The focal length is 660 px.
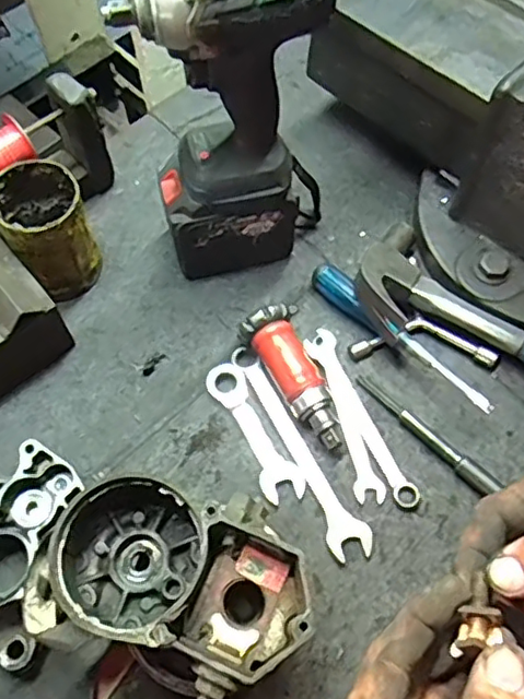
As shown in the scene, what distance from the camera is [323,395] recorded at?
1.831ft

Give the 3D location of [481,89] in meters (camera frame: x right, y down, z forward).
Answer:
(0.179, -0.213, 0.537)

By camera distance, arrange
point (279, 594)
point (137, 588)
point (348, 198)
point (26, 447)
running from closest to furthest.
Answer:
1. point (279, 594)
2. point (137, 588)
3. point (26, 447)
4. point (348, 198)

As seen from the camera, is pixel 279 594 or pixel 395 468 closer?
pixel 279 594

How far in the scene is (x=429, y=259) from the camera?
0.629 metres

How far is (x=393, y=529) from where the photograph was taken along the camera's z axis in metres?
0.536

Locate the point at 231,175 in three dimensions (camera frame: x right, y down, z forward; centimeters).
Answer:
(-2.5, -14.3, 53.5)

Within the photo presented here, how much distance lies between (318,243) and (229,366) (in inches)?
6.63

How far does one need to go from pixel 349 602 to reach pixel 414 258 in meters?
0.327

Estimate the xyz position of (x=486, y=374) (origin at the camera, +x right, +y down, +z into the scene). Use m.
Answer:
(0.199, 0.022, 0.592)

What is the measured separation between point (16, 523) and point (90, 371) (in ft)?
0.498

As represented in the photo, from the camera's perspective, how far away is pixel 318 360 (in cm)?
58.7

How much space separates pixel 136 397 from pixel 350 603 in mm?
247

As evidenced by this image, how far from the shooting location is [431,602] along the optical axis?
28.6cm

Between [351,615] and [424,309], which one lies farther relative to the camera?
[424,309]

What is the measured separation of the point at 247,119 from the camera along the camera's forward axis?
20.42 inches

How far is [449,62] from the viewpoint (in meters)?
0.553

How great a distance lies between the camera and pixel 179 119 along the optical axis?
72.9cm

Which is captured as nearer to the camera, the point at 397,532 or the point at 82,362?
the point at 397,532

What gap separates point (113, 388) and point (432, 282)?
303 millimetres

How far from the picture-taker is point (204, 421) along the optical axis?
57.5cm

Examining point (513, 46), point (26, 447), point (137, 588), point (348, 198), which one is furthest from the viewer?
point (348, 198)

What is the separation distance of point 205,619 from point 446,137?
473 mm
